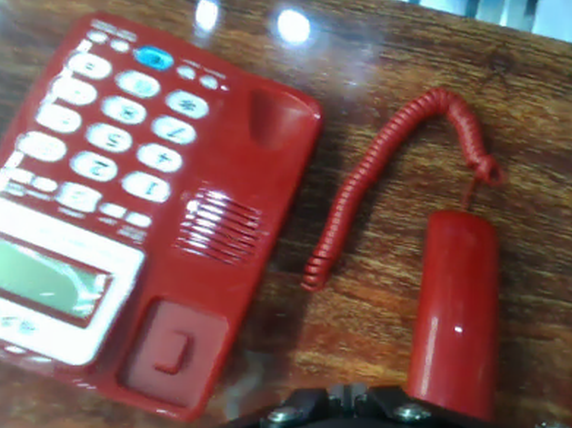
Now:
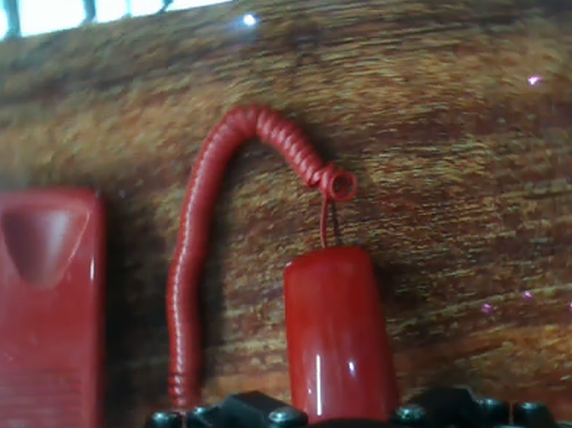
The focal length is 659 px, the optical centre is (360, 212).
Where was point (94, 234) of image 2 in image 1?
[311, 133]
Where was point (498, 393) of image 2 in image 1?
[538, 375]
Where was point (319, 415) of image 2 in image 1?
[436, 321]
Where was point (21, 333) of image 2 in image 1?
[238, 179]
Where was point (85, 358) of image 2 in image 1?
[276, 216]
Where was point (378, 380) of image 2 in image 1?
[483, 314]
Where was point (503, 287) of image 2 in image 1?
out of view
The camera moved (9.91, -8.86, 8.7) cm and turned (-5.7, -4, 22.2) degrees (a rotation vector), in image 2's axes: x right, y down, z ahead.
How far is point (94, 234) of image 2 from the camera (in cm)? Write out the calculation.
In image 1: (311, 133)
Lens distortion: small
Without the rotation = (311, 133) rotated by (5.7, 4, -22.2) degrees = (316, 84)
Parallax in x = 316 - 94 = 222 px
Pixels from centre = 316 - 360 = -44 px
Depth = (focal length * move right - pixels from centre * move ahead) / parallax = (659 * 9.91 - (-44) * 8.7) / 222 = (6530.69 - (-382.8)) / 222 = 6913.49 / 222 = 31.1 cm
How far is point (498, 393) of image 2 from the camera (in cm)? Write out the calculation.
In image 1: (538, 375)
Lens distortion: small
Without the rotation = (538, 375) rotated by (5.7, 4, -22.2) degrees = (621, 223)
Parallax in y = 223 - 393 = -170 px
Pixels from centre = 223 - 212 = 11 px
Depth = (focal length * move down - pixels from centre * move ahead) / parallax = (659 * (-8.86) - 11 * 8.7) / (-170) = (-5838.74 - 95.7) / (-170) = -5934.44 / (-170) = 34.9 cm
